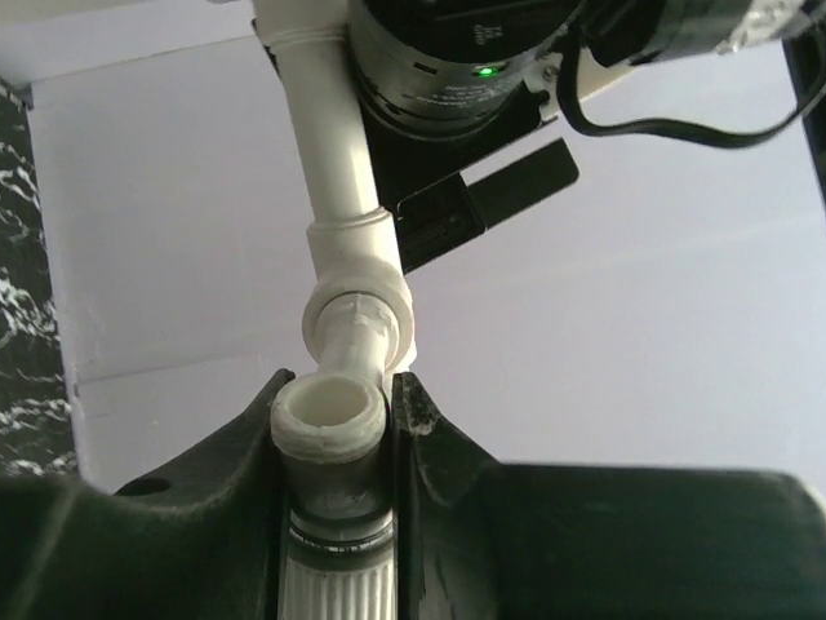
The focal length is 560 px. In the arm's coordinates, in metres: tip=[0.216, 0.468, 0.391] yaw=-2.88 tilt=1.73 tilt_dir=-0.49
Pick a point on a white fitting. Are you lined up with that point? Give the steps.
White fitting: at (328, 420)
Spot straight below the gripper: (347, 382)
Error right in the image ≈ 0.001 m
Error up in the image ≈ -0.035 m
Image right, in the arm's axes = (cos(yaw), sin(yaw)) = (cos(-2.88), sin(-2.88)) = (-0.966, -0.259)
Image up, in the arm's axes = (-sin(yaw), cos(yaw)) = (0.259, -0.966)
Move = error right × image right + error up × image up = 0.001 × (-0.966, -0.259) + (-0.035) × (0.259, -0.966) = (-0.010, 0.034) m
Goal = tip + move = (0.216, 0.468) + (-0.010, 0.034) = (0.206, 0.502) m
Distance to move = √((-0.010)² + 0.034²) = 0.035 m
Lined up (within 0.02 m)? 0.035 ≥ 0.02, so no
